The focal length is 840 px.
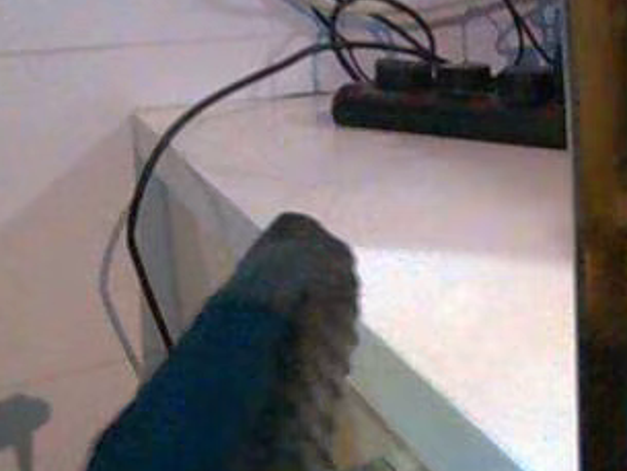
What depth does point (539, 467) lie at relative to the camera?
0.721 feet

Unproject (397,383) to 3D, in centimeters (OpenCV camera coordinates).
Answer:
(3.0, 5.2, 29.3)

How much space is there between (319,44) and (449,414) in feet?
1.823

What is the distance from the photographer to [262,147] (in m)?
0.612

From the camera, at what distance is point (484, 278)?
1.150 ft

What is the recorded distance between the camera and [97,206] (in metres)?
0.744

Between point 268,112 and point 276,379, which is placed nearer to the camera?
point 276,379

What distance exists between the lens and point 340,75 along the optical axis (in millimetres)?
774

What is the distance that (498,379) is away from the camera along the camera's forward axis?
0.880 ft

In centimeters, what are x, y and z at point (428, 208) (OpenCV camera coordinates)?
(6.4, -1.5, 45.1)

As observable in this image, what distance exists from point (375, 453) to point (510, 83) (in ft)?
1.135

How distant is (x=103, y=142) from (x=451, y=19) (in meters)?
0.344

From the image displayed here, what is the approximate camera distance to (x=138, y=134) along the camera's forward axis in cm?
71.8

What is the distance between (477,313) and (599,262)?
9.48 inches

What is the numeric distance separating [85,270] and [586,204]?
2.329ft

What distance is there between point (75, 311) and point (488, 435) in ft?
1.902

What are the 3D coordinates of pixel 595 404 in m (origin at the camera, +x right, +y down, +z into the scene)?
(0.032, 0.019, 0.090)

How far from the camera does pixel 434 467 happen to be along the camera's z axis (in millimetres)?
267

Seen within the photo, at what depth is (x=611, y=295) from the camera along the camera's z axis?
0.083 meters
